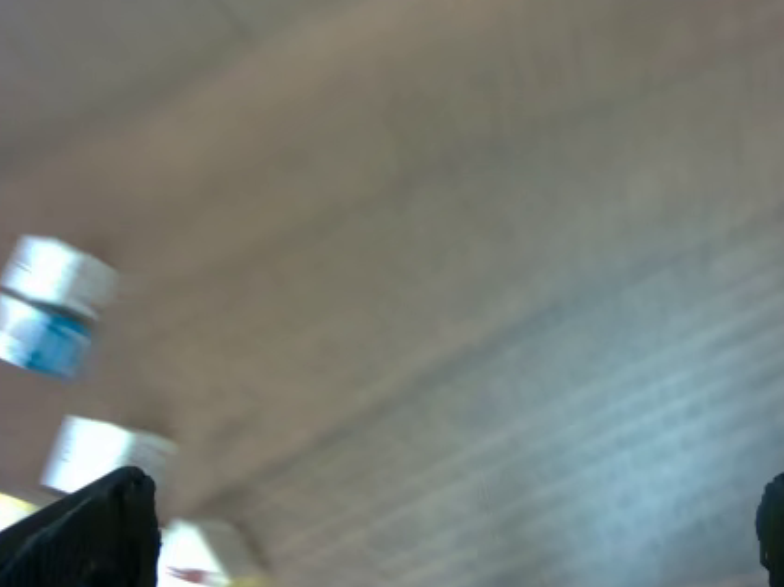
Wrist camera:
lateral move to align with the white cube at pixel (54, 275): Left by 9 inches
